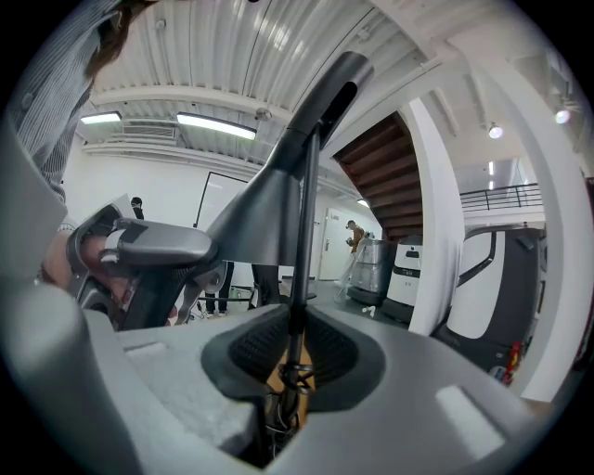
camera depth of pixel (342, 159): 2.29 m.
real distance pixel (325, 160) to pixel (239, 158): 2.03 m.
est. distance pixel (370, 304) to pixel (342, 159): 2.53 m.
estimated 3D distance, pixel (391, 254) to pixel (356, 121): 2.06 m.
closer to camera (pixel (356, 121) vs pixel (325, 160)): Pixel (356, 121).
